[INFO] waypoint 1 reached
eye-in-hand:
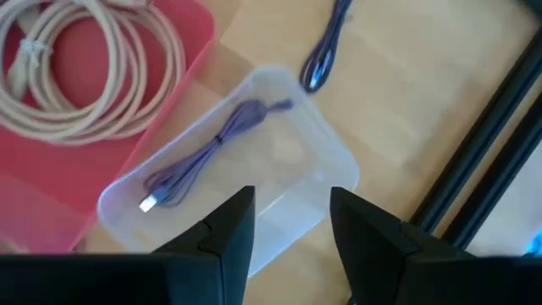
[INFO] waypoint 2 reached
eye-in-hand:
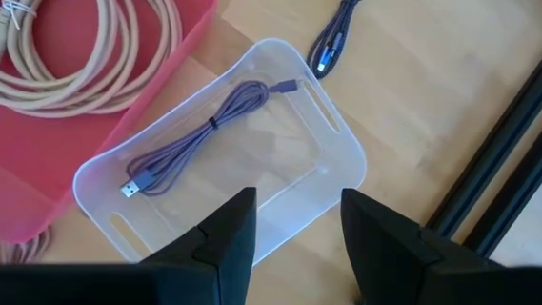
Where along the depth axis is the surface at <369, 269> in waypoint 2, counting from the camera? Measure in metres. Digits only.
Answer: 0.084
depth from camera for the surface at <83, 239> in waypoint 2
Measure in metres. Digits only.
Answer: 0.304
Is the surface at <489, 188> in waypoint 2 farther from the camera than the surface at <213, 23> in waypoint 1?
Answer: Yes
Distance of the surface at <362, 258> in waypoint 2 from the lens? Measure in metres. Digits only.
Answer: 0.088
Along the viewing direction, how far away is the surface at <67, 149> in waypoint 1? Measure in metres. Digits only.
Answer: 0.285
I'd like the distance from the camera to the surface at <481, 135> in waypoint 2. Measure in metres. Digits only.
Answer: 0.349
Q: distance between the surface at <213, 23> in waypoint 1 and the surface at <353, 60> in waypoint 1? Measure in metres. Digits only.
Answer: 0.159
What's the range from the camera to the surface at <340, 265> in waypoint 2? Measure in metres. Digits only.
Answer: 0.342
